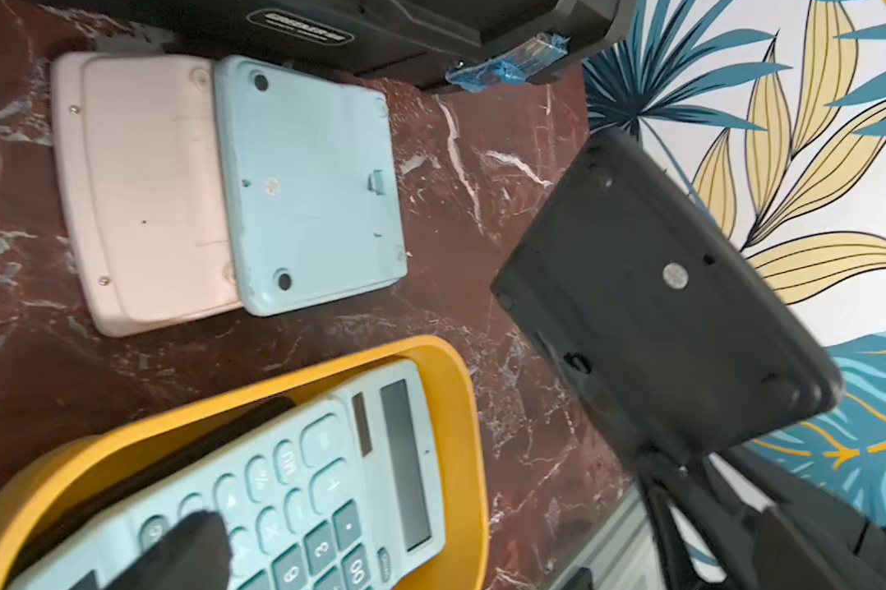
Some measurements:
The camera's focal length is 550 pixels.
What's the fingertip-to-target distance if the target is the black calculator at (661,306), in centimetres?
~13.2 cm.
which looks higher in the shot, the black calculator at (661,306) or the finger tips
The black calculator at (661,306).
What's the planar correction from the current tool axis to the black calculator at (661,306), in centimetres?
Right 6.5 cm / down 3.4 cm.
